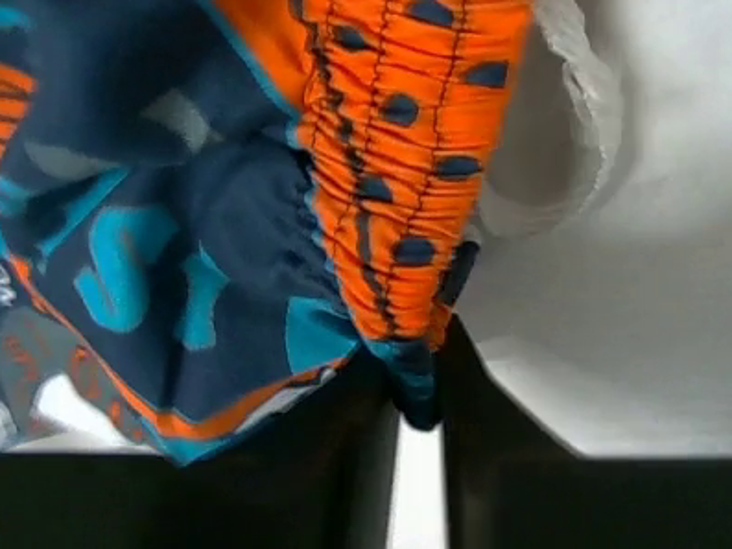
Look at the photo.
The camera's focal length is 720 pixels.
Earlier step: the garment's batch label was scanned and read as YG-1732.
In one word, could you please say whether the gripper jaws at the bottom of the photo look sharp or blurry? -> Blurry
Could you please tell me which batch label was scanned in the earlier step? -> The batch label scanned earlier was YG-1732.
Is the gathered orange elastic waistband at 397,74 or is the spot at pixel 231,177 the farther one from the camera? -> When the gathered orange elastic waistband at 397,74 and the spot at pixel 231,177 are compared by camera distance, the farther is the spot at pixel 231,177.
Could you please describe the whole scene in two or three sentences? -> A piece of patterned fabric in navy, teal and orange lies over a pale surface, with a gathered orange band with dark spots along one side. The dark jaws of a gripper reach in from the bottom edge and meet the lower tip of the fabric. A crinkled, whitish, translucent material is visible to the right of the band.
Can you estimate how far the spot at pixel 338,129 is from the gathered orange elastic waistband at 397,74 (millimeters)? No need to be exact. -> The gathered orange elastic waistband at 397,74 and the spot at pixel 338,129 are 13 mm apart.
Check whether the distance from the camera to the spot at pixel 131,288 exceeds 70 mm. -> Yes.
